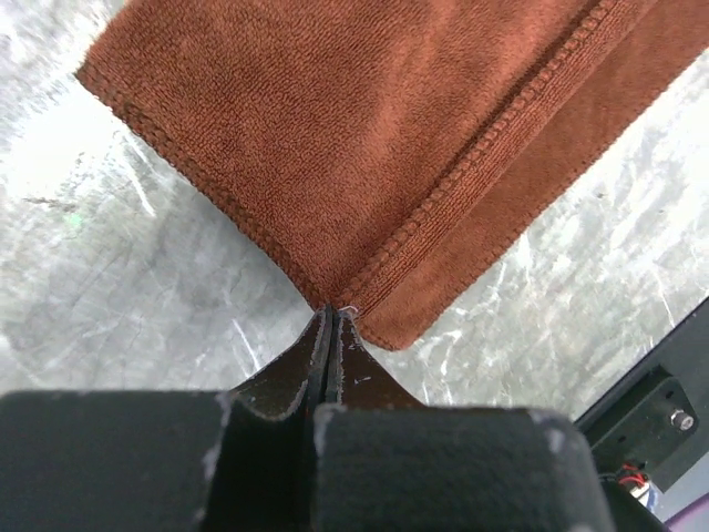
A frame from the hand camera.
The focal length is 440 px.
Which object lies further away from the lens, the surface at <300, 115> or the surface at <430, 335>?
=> surface at <430, 335>
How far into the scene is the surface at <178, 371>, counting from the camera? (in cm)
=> 16.8
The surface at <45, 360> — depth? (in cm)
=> 15.1
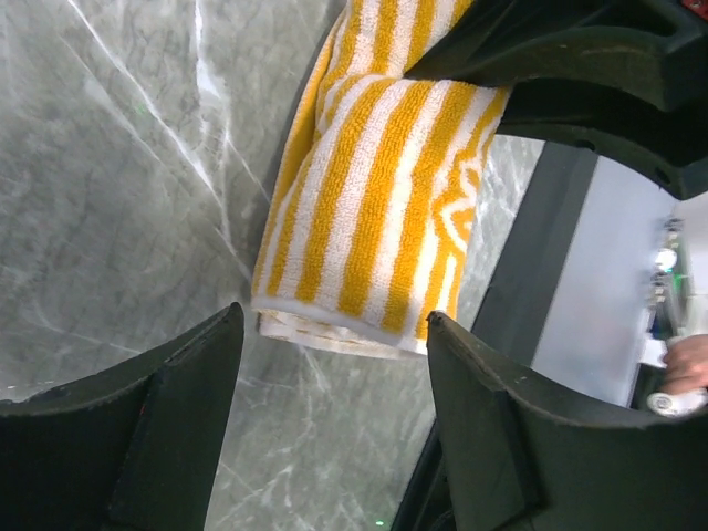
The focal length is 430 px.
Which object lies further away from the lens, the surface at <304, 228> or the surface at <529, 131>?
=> surface at <529, 131>
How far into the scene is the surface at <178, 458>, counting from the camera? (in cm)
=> 9.6
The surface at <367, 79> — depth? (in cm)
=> 18.5
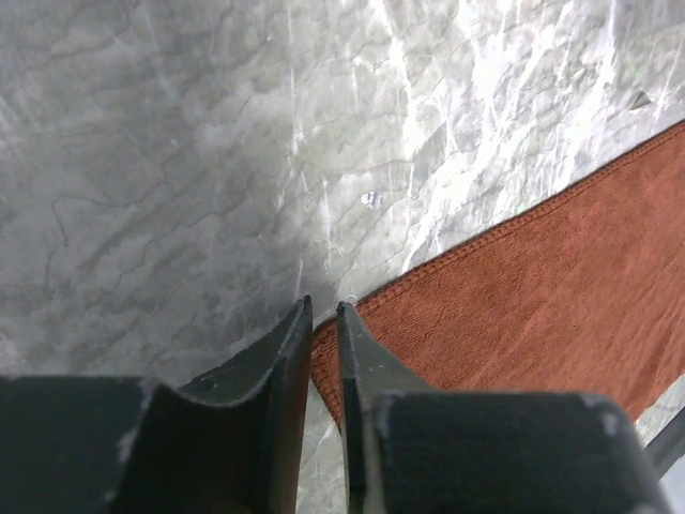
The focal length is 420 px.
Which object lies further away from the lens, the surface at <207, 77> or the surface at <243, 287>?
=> surface at <243, 287>
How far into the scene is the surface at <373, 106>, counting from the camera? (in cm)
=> 14.0
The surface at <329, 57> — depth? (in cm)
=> 12.7
